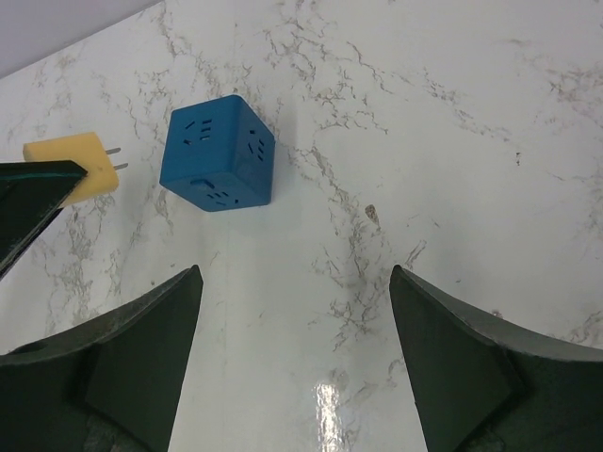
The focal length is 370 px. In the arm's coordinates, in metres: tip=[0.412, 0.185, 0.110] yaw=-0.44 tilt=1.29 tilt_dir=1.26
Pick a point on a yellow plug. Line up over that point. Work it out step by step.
Yellow plug: at (82, 148)
Where the gripper would land: (356, 314)
Gap right in the picture ~ -0.153 m
Gap up in the picture ~ 0.105 m
Picture right, in the arm's axes = (cos(yaw), sin(yaw)) = (cos(-0.44), sin(-0.44)) = (0.905, -0.426)
Picture up, in the arm's axes = (-sin(yaw), cos(yaw)) = (0.426, 0.905)
Move = gap right * picture right + gap up * picture up = -0.153 * (0.905, -0.426) + 0.105 * (0.426, 0.905) = (-0.094, 0.160) m
Goal = tip + move = (0.412, 0.185) + (-0.094, 0.160) = (0.318, 0.345) m
Length of the move = sqrt((-0.094)**2 + 0.160**2) = 0.186 m
Lined up before the move (within 0.02 m)? 0.186 >= 0.02, so no
